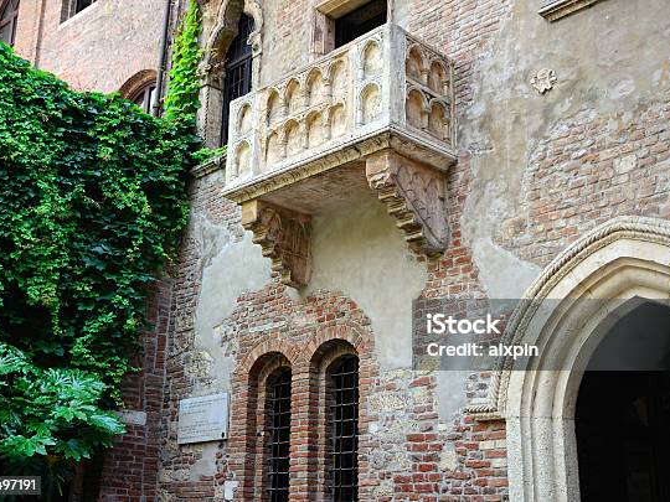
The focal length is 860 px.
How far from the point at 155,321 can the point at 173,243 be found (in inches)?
39.9

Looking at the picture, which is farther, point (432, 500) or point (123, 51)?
point (123, 51)

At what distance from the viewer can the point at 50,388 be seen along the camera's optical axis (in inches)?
336

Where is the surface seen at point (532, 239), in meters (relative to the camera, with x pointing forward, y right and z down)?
(7.17, 1.65, -0.09)

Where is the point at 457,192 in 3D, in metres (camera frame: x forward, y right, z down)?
(7.89, 1.12, -0.53)

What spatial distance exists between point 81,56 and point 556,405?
11726 millimetres

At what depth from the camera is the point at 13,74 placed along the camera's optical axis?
9952 millimetres

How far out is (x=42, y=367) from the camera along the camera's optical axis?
9.49 meters

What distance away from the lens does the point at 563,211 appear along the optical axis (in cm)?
701

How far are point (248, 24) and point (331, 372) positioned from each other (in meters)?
5.25

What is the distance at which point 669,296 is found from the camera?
20.9 ft

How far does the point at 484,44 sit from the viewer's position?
8041 millimetres

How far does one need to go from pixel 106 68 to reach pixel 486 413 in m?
10.3

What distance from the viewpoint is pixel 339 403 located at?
346 inches

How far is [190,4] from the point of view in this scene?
12.2 metres

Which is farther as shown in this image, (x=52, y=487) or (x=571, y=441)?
(x=52, y=487)

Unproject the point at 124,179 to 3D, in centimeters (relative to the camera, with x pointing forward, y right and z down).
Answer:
(1057, -257, -88)

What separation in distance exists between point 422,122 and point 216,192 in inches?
148

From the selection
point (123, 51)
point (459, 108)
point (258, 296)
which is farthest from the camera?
point (123, 51)

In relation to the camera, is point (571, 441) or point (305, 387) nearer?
point (571, 441)

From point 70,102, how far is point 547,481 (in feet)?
23.4

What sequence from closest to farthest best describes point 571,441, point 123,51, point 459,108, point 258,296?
point 571,441
point 459,108
point 258,296
point 123,51

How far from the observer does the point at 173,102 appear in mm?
11921
